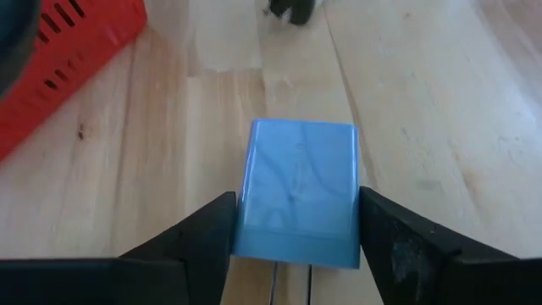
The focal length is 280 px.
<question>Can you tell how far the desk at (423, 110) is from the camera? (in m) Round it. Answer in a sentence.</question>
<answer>From the lens, the desk at (423, 110) is about 0.14 m away.</answer>
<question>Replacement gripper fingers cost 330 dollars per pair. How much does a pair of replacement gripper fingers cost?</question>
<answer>330 dollars</answer>
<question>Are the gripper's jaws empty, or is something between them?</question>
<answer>Something is between them</answer>
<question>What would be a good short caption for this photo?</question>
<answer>Gripper at a blue block</answer>
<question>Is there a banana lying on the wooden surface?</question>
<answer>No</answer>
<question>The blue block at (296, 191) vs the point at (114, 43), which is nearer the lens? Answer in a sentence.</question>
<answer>Comparing how far the blue block at (296, 191) and the point at (114, 43) are from the camera, the nearer is the blue block at (296, 191).</answer>
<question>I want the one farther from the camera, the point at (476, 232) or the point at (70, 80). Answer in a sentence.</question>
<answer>Between the point at (476, 232) and the point at (70, 80), the greater distance from the camera belongs to the point at (70, 80).</answer>
